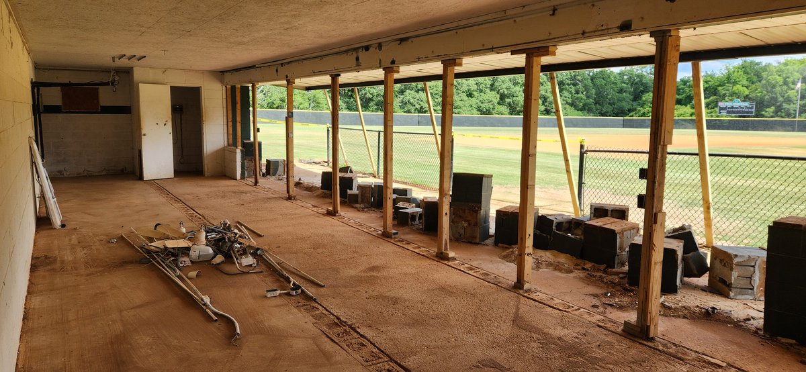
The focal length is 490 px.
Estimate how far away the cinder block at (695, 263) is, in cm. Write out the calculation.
Opposite edges: (697, 249), (697, 277)
Physical size: about 30.8 cm
Size in the image = 277 - 249 = 28 px
Depth = focal length * physical size / size in the image = 490 * 30.8 / 28 = 539.0 cm
